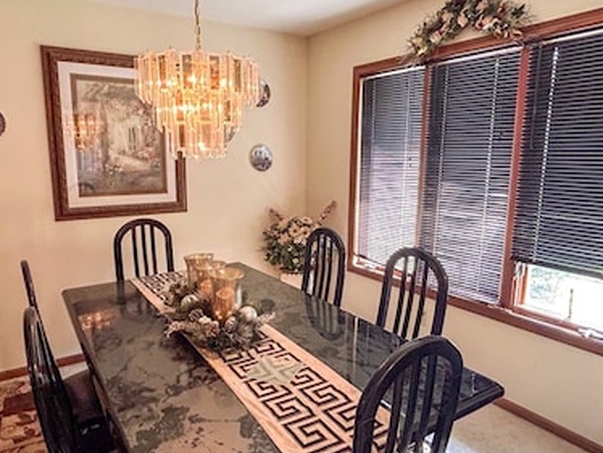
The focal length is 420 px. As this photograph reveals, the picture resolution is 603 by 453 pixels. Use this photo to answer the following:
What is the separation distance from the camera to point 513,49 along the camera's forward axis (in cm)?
237

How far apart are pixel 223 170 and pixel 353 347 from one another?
2.19m

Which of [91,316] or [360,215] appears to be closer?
[91,316]

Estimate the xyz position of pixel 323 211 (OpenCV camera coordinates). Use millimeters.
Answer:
(172, -125, 3717)

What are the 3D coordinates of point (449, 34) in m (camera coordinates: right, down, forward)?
(0.86, -1.13, 2.58)

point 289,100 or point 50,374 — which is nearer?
point 50,374

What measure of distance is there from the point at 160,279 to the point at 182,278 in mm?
233

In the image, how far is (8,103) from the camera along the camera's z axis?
2520mm

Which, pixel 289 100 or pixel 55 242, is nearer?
pixel 55 242

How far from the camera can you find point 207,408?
1200mm

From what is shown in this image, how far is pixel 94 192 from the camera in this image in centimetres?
286

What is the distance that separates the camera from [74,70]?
8.81 ft

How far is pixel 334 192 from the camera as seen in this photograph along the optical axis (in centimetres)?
365

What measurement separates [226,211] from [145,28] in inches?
57.9

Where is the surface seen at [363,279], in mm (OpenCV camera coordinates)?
(486, 433, 3474)

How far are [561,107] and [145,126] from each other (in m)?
2.54

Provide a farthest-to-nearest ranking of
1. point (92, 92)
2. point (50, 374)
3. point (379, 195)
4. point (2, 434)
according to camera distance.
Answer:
point (379, 195) > point (92, 92) > point (2, 434) > point (50, 374)

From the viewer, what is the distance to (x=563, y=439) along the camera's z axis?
7.44ft

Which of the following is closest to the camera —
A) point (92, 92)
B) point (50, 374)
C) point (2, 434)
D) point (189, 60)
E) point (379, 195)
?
point (50, 374)

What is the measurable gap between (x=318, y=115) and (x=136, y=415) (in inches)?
119

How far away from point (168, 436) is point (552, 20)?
2.47 meters

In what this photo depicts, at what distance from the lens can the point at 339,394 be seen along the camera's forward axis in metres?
1.29

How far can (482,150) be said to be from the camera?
2551 millimetres
